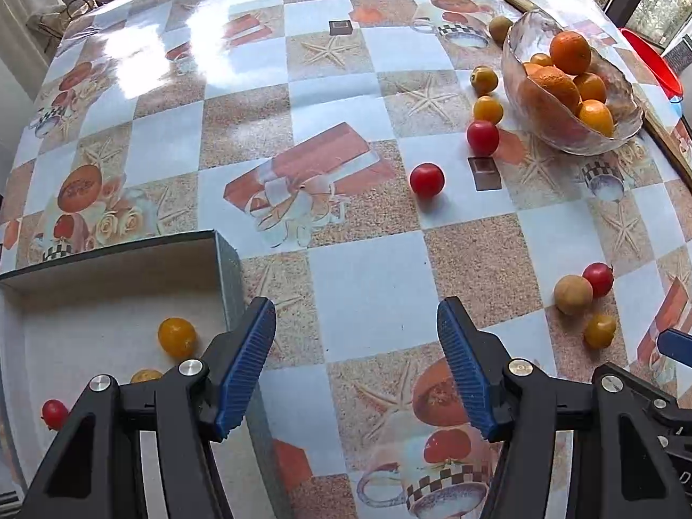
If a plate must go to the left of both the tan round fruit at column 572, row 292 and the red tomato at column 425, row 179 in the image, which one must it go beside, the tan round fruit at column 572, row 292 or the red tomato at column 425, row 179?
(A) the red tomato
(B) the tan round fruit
A
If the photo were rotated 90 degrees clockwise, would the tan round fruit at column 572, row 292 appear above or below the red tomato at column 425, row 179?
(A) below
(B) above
A
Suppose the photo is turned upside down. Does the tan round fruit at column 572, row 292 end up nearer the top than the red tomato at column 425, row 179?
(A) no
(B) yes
B
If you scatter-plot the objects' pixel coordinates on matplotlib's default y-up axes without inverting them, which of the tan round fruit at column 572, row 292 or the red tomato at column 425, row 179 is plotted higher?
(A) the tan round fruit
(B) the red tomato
A
